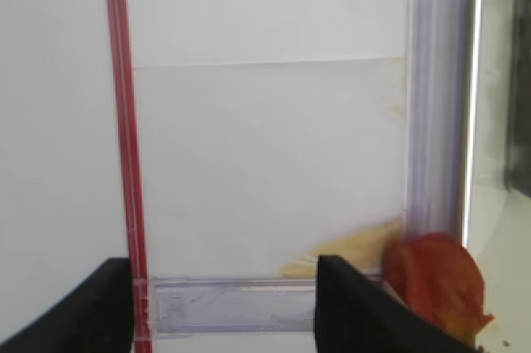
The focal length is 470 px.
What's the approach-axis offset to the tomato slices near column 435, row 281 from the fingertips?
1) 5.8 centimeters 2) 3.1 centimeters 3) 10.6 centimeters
3)
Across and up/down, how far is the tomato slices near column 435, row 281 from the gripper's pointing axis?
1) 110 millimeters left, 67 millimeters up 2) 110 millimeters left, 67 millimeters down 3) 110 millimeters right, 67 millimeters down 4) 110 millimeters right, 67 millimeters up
3)
